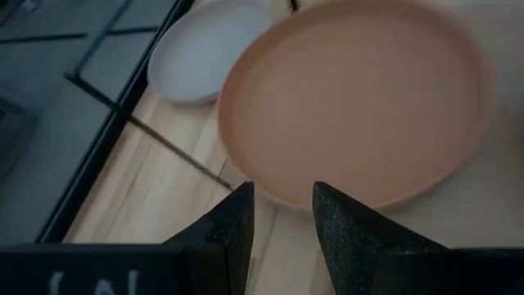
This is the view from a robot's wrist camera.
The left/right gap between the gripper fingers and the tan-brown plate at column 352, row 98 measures 62 mm to the right.
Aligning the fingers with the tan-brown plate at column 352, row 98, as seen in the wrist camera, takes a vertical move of 21 mm up.
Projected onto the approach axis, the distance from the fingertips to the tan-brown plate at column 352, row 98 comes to 121 mm.
